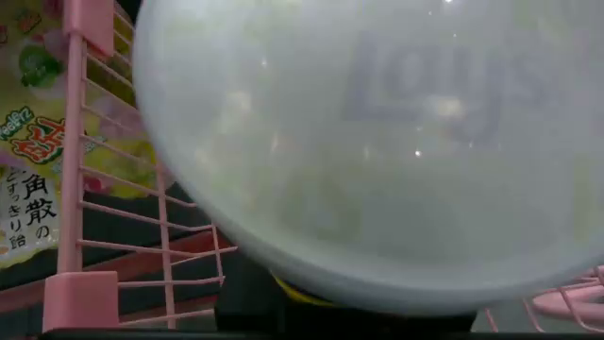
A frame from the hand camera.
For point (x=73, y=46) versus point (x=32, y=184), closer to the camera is point (x=73, y=46).
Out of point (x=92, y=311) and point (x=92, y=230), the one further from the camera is point (x=92, y=230).
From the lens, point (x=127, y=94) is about 27.3 cm away.
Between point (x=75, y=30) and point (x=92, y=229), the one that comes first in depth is point (x=75, y=30).
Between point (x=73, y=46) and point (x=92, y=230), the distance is 29.8 cm.
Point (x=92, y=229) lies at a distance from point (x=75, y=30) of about 30.3 cm.
